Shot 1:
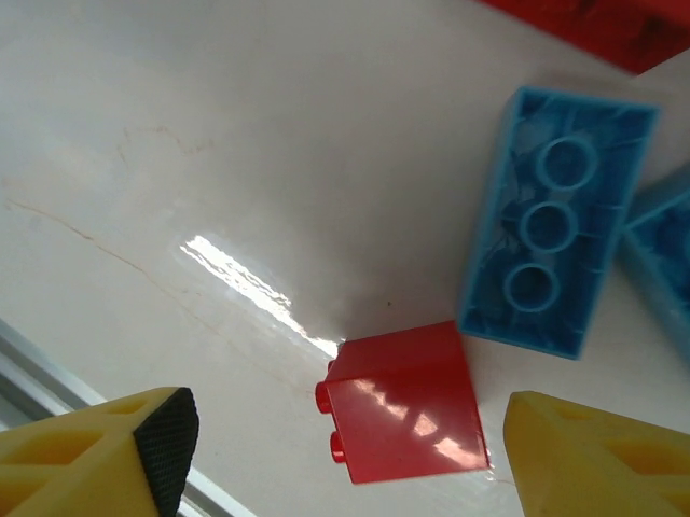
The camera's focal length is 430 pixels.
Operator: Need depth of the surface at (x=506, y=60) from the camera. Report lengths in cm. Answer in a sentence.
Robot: The distance between the lens and the surface at (x=506, y=60) is 12.1 centimeters.
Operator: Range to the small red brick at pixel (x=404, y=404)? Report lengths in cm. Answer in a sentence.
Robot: In this image, the depth of the small red brick at pixel (x=404, y=404) is roughly 11.1 centimeters.
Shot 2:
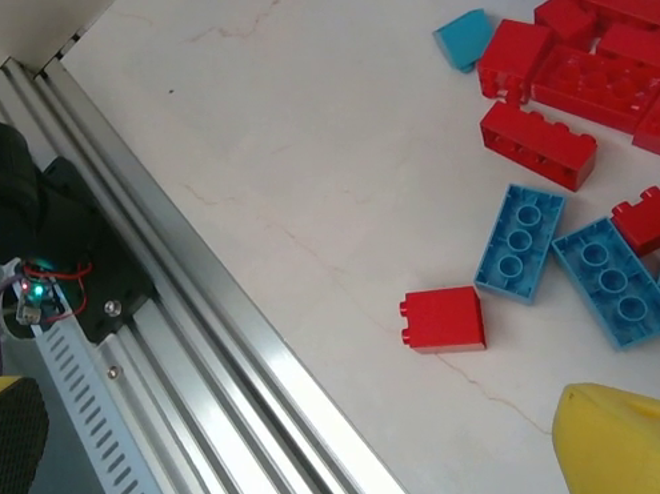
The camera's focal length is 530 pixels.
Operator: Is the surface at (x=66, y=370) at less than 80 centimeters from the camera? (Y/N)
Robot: Y
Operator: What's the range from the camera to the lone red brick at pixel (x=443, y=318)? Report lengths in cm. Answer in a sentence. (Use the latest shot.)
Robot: From the lens, the lone red brick at pixel (x=443, y=318) is about 29.9 centimeters away.
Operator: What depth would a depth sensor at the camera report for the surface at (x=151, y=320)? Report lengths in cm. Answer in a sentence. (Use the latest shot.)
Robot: The estimated depth of the surface at (x=151, y=320) from the camera is 41.2 centimeters.
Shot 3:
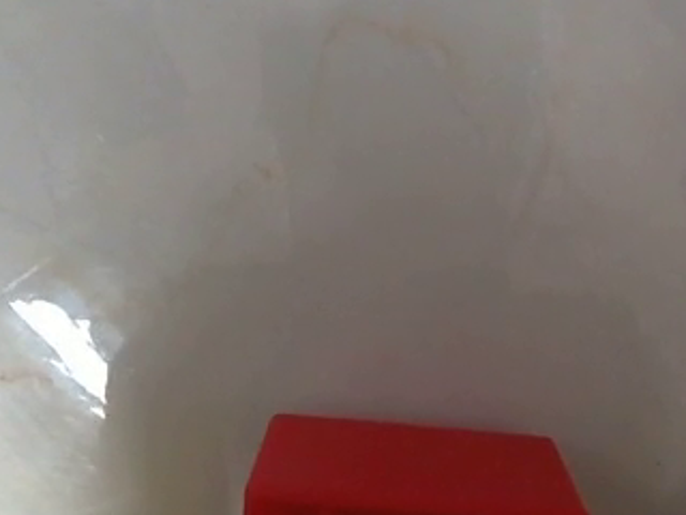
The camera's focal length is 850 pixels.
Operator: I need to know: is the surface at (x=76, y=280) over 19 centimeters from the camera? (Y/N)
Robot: N
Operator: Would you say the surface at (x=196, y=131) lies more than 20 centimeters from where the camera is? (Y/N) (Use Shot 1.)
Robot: N
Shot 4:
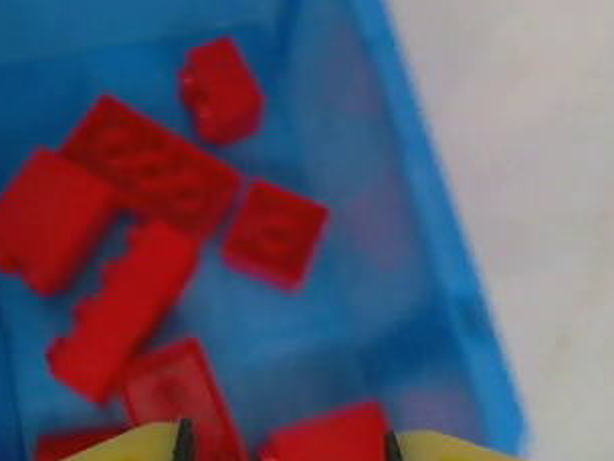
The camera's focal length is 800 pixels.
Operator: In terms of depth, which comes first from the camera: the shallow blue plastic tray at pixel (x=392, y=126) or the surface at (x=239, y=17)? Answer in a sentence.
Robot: For the shallow blue plastic tray at pixel (x=392, y=126) versus the surface at (x=239, y=17), closer to the camera is the shallow blue plastic tray at pixel (x=392, y=126).
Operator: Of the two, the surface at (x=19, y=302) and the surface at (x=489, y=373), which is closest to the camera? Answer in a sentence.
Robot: The surface at (x=19, y=302) and the surface at (x=489, y=373) differ in depth, and the closer of them is the surface at (x=489, y=373).
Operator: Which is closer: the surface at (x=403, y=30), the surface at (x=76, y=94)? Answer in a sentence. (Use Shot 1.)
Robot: Of the surface at (x=403, y=30) and the surface at (x=76, y=94), the shallower in depth is the surface at (x=403, y=30).
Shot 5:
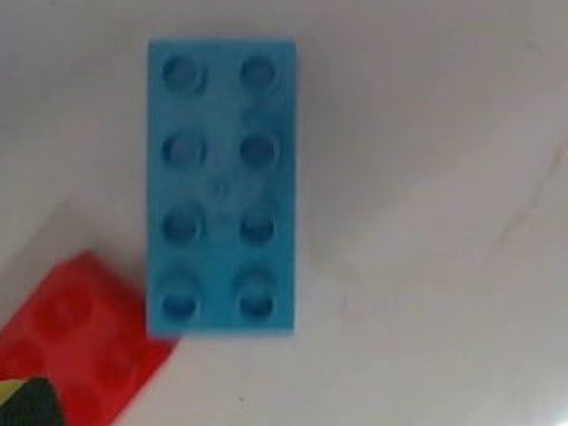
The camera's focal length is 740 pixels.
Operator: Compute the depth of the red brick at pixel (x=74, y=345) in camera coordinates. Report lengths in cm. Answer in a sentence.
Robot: The estimated depth of the red brick at pixel (x=74, y=345) from the camera is 16.4 centimeters.
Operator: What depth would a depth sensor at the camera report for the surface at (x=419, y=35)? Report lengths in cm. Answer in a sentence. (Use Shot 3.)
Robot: From the lens, the surface at (x=419, y=35) is about 9.0 centimeters away.
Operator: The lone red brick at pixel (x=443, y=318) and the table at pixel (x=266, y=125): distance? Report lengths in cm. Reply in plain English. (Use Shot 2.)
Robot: Straight-line distance, the lone red brick at pixel (x=443, y=318) to the table at pixel (x=266, y=125): 22.1 centimeters.
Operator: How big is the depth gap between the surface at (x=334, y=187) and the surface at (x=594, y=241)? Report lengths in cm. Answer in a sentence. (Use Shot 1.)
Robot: Relative to the camera, the surface at (x=334, y=187) is deeper than the surface at (x=594, y=241) by 3.1 centimeters.
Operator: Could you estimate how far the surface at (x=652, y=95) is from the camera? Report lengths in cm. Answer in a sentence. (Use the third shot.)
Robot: The surface at (x=652, y=95) lies at roughly 8.9 centimeters from the camera.
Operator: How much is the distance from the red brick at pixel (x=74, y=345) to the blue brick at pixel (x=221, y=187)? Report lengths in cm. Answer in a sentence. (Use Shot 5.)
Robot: The real-world distance between the red brick at pixel (x=74, y=345) and the blue brick at pixel (x=221, y=187) is approximately 4.6 centimeters.
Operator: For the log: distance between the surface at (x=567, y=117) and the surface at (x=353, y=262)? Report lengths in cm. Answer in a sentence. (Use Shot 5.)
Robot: The surface at (x=567, y=117) and the surface at (x=353, y=262) are 6.3 centimeters apart.
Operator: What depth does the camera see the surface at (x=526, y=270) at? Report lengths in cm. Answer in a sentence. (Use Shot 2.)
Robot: The surface at (x=526, y=270) sits 30.8 centimeters from the camera.
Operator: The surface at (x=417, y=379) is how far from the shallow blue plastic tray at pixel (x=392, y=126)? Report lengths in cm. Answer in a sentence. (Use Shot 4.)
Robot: In the real scene, the shallow blue plastic tray at pixel (x=392, y=126) and the surface at (x=417, y=379) are separated by 7.7 centimeters, point to point.
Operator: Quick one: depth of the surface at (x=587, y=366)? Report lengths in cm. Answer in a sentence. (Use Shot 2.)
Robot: The surface at (x=587, y=366) lies at roughly 29.6 centimeters from the camera.
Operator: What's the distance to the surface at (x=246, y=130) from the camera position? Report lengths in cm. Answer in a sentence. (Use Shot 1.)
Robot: Relative to the camera, the surface at (x=246, y=130) sits at a depth of 13.9 centimeters.
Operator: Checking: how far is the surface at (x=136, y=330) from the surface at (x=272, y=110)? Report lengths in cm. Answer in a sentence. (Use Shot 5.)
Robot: Going straight from the surface at (x=136, y=330) to the surface at (x=272, y=110) covers 5.7 centimeters.
